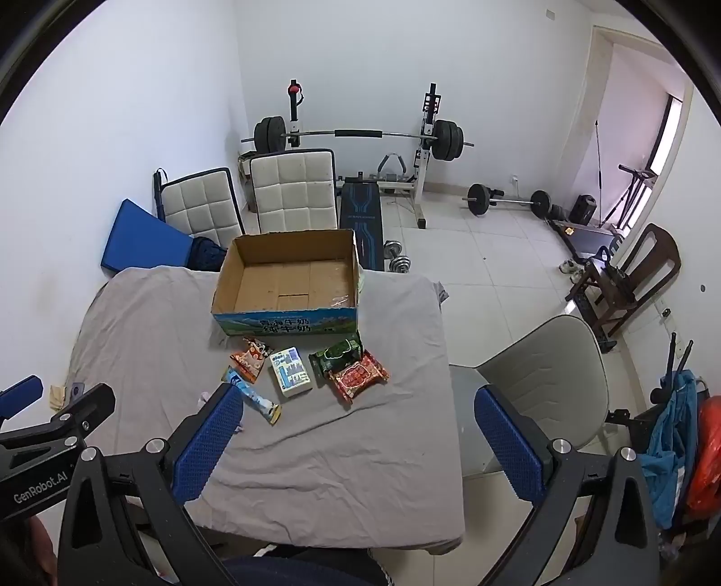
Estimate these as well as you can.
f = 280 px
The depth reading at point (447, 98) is 1.70 meters.
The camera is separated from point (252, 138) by 1.89 meters.
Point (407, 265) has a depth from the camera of 1.83 meters.
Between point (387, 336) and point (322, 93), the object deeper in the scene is point (322, 93).
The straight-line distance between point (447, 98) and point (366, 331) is 2.09 meters.
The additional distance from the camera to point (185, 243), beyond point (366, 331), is 0.34 meters.
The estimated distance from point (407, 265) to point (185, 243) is 1.36 meters.
